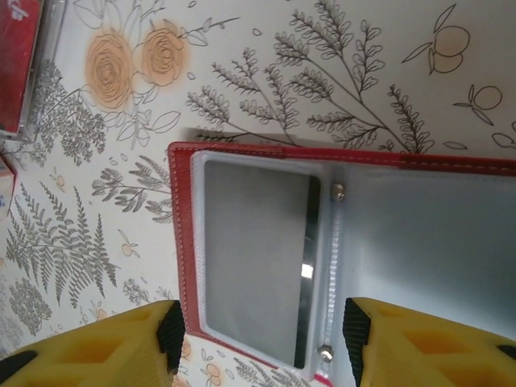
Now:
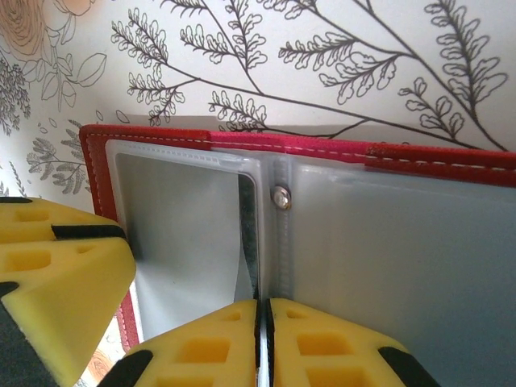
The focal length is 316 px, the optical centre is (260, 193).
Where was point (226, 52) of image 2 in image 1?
[271, 117]
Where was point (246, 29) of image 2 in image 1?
[286, 105]
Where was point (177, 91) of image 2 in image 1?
[234, 140]
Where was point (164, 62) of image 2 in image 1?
[226, 121]
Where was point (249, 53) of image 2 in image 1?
[287, 120]
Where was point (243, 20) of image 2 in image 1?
[284, 100]
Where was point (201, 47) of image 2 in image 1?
[254, 113]
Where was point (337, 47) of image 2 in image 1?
[342, 120]
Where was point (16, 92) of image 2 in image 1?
[94, 133]
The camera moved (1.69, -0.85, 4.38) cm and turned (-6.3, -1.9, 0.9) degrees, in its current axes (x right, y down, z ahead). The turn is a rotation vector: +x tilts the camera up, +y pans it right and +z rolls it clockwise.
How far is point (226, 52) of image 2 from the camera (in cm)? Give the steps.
Same point in image 1: (271, 117)
Lens distortion: small
Corrected for the turn = (271, 117) rotated by (6.3, 1.9, -0.9) degrees = (281, 79)
Disparity in x = 281 - 226 = 55 px
Pixels from centre = 281 - 260 = 21 px
Depth = (focal length × move right - pixels from centre × move ahead) / disparity = (316 × 1.69 - 21 × 4.38) / 55 = (534.04 - 91.98) / 55 = 442.06 / 55 = 8.0 cm
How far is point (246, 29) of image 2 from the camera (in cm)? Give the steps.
Same point in image 1: (286, 105)
Lens distortion: small
Corrected for the turn = (286, 105) rotated by (6.3, 1.9, -0.9) degrees = (296, 65)
Disparity in x = 296 - 246 = 50 px
Pixels from centre = 296 - 260 = 36 px
Depth = (focal length × move right - pixels from centre × move ahead) / disparity = (316 × 1.69 - 36 × 4.38) / 50 = (534.04 - 157.68) / 50 = 376.36 / 50 = 7.5 cm
